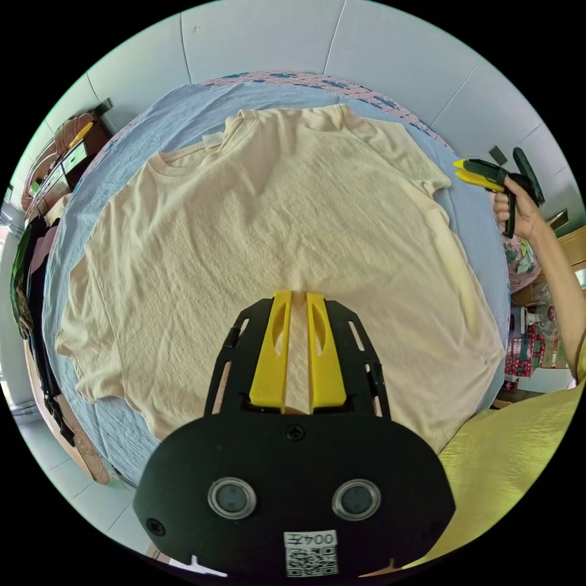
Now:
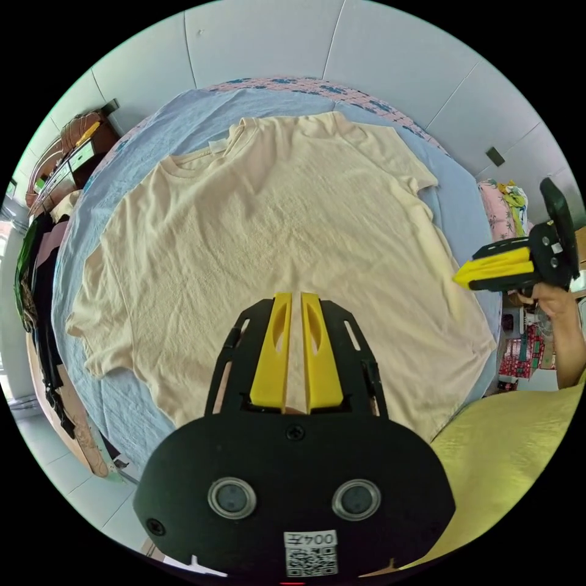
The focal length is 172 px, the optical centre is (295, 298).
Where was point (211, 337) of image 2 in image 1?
[208, 367]
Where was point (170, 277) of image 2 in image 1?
[157, 295]
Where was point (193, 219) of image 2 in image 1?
[182, 225]
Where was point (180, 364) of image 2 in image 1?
[175, 396]
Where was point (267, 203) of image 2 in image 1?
[269, 205]
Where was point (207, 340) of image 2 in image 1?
[204, 371]
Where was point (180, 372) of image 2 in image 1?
[176, 405]
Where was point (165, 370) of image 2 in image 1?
[159, 403]
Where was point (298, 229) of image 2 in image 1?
[308, 236]
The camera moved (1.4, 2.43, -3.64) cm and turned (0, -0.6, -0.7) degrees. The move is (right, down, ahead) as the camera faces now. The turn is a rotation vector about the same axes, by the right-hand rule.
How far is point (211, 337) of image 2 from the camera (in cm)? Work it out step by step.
Same point in image 1: (208, 367)
Lens distortion: too large to triangulate
Estimated depth ≈ 20.5 cm
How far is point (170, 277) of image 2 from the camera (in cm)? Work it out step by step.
Same point in image 1: (157, 295)
Lens distortion: too large to triangulate
Estimated depth ≈ 20.7 cm
